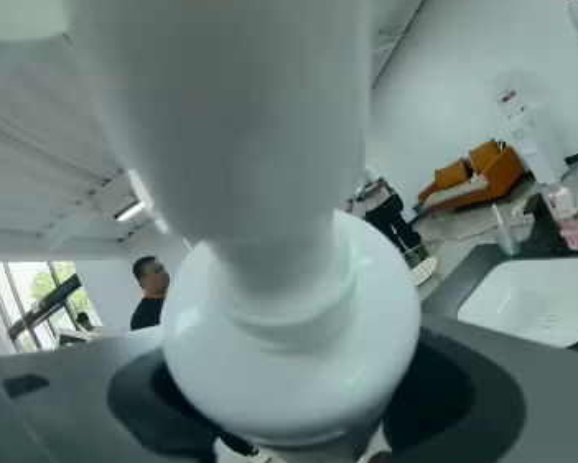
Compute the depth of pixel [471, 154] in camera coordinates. 2.8 meters
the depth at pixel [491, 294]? 0.7 meters
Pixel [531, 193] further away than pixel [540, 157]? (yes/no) yes
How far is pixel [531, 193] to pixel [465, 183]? 0.9 meters
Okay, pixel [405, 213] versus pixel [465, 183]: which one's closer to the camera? pixel [465, 183]
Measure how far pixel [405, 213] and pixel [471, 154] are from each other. 1.8 meters
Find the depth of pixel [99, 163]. 2.2 meters
